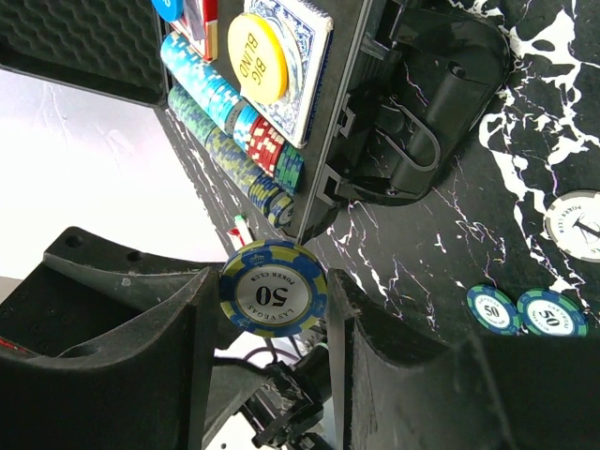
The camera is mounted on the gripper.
whats closer to the camera pixel x=325, y=66 or pixel x=209, y=269

pixel x=209, y=269

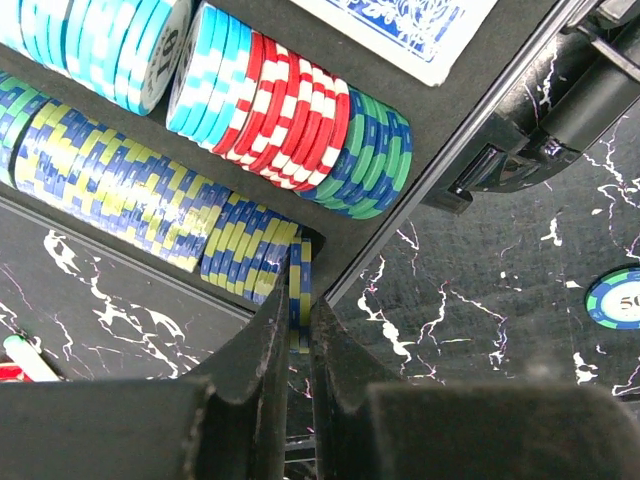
whats closer to the camera pixel x=289, y=419 or pixel x=377, y=124

pixel x=377, y=124

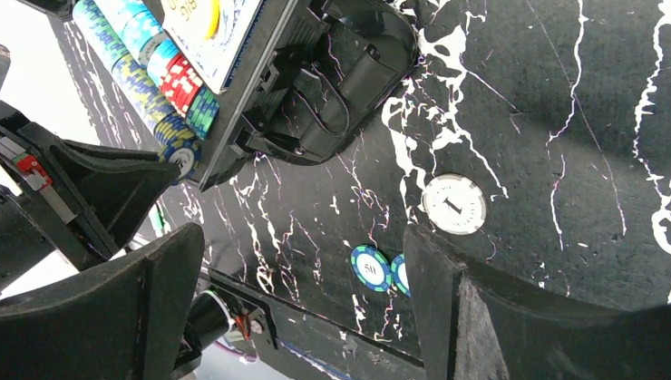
whats closer to the camera pixel x=318, y=297 or pixel x=433, y=208

pixel x=433, y=208

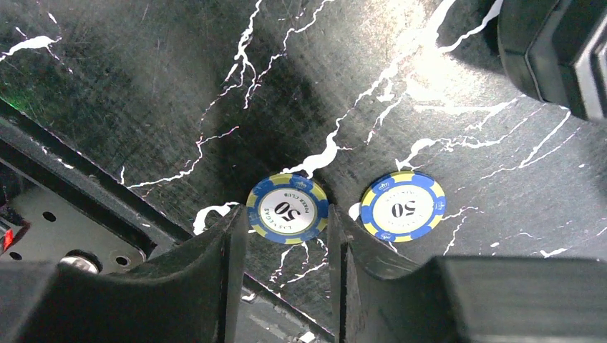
whats closer to the camera pixel x=537, y=208 or pixel x=188, y=277

pixel x=188, y=277

